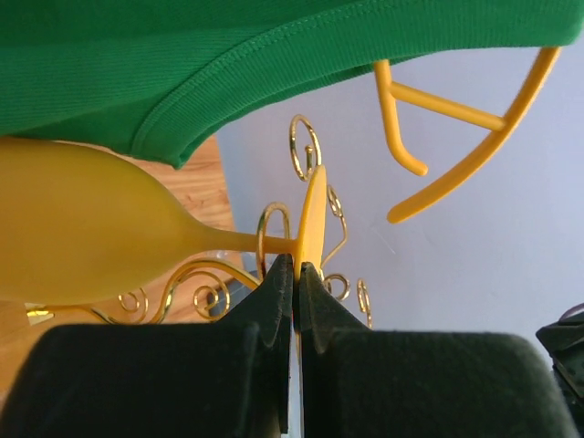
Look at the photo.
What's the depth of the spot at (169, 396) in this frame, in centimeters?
3.0 cm.
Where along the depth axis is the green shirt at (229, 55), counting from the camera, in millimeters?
Looks like 141 mm.
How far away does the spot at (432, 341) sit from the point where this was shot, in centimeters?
Looks like 3.4 cm.
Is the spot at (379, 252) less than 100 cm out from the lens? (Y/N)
Y
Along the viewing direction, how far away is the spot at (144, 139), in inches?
Around 6.8 in.
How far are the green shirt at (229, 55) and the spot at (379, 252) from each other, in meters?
Close to 0.662 m.
